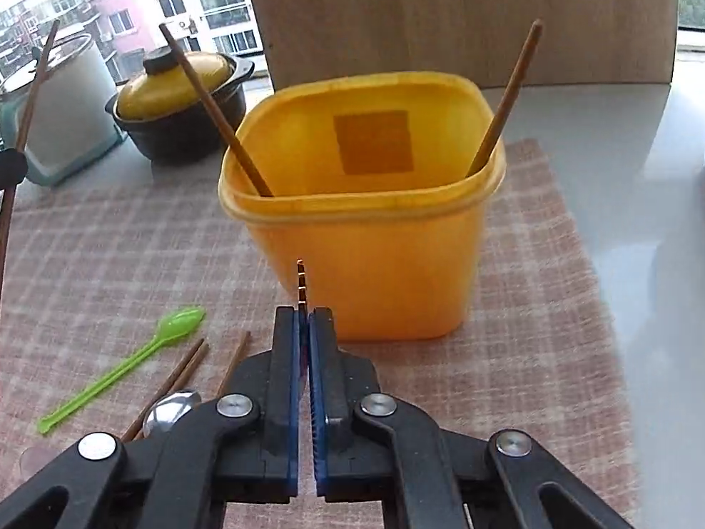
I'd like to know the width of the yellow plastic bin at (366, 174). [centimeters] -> 12.1
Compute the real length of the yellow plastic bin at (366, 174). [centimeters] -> 17.0
